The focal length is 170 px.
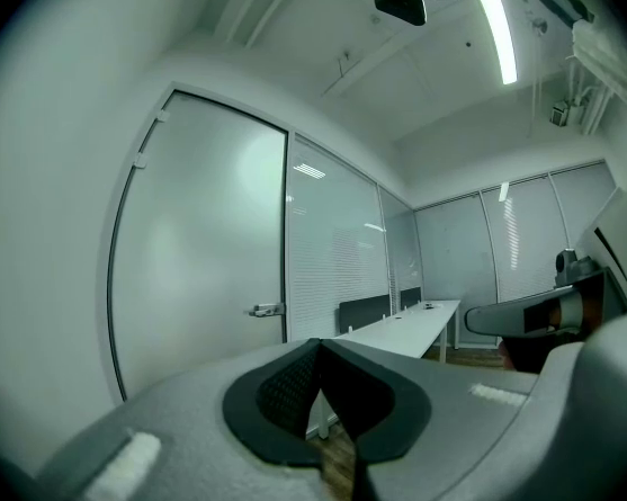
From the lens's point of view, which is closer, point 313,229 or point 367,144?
point 313,229

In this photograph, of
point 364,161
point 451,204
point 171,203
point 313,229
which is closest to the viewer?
point 171,203

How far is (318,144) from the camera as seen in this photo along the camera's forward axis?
1.318 m

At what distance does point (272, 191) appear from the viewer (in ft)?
3.310

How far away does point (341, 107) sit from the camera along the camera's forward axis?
71.62 inches

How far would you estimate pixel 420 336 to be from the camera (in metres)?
0.885

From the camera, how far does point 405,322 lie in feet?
4.113

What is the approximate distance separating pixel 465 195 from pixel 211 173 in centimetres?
307.8

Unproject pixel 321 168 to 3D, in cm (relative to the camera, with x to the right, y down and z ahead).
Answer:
(6.3, -68.0, 133.0)

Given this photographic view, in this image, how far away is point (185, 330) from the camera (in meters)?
0.587

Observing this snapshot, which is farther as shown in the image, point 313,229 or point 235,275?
point 313,229

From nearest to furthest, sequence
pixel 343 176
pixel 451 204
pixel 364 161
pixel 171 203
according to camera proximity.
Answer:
pixel 171 203 < pixel 343 176 < pixel 364 161 < pixel 451 204

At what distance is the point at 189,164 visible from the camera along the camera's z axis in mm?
704

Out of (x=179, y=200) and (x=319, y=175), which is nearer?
(x=179, y=200)

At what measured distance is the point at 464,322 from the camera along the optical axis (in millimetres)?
1801

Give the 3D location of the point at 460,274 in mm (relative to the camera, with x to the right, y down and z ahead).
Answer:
(2126, 321, 1972)

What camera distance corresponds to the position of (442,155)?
2.254 metres

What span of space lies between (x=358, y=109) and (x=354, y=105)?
0.100m

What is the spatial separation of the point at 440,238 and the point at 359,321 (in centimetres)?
207.7

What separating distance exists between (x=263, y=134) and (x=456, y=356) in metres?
3.071

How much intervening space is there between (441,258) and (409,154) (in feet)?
6.595

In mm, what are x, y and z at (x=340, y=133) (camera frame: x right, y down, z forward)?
(289, -1281, 1645)

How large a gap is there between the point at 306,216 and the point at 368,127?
2138 mm
